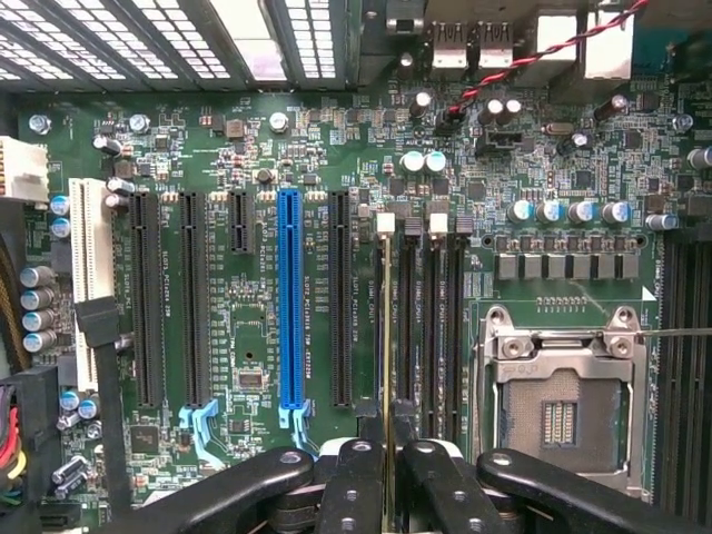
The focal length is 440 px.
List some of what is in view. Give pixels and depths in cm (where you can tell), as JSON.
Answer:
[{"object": "empty processor socket", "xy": [561, 411], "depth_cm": 19.3}, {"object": "ram", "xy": [387, 335]}]

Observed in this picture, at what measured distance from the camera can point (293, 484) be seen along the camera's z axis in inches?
3.62

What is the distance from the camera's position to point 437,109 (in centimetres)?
18.5

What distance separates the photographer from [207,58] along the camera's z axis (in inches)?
6.07

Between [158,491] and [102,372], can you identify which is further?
[158,491]

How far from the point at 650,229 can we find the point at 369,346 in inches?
5.23

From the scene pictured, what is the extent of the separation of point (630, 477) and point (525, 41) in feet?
0.627

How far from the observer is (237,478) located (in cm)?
8.9

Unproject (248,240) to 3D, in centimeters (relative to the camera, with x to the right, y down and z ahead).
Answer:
(-4.3, -1.3, 17.9)

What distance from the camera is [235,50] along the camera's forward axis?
0.149 meters

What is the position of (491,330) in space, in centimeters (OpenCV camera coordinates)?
(5.9, 2.5, 19.1)

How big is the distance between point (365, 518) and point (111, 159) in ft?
0.585

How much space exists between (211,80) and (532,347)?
175 mm

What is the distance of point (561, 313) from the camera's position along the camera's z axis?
19.2cm

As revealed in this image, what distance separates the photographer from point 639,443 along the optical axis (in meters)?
0.193

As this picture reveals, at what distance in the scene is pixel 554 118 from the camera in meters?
0.186
